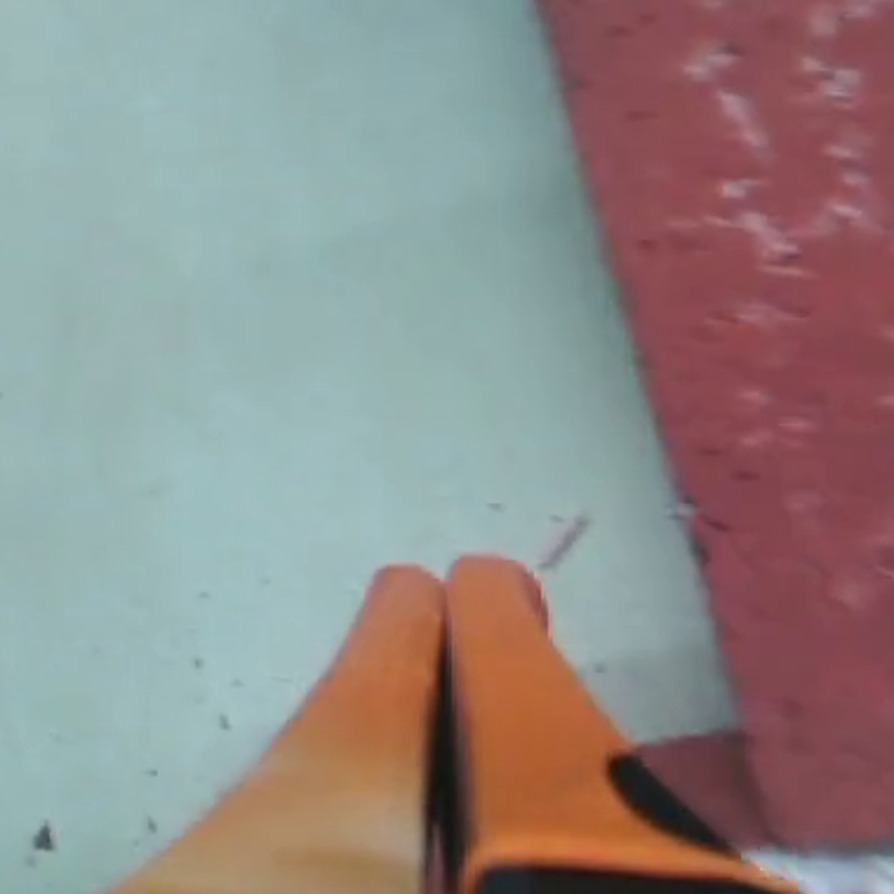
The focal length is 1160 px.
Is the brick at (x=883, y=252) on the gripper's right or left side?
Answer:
Right.
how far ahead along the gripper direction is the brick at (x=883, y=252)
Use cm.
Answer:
4.0 cm or so.
